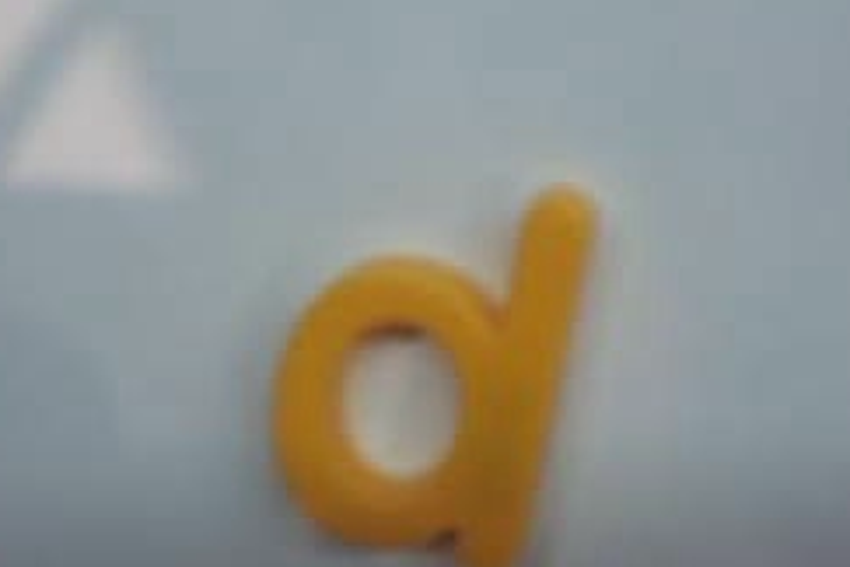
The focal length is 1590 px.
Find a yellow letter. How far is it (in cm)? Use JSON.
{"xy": [473, 495], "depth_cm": 13.0}
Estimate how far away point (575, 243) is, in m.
0.127
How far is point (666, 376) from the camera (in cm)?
13.0
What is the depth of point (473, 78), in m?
0.130
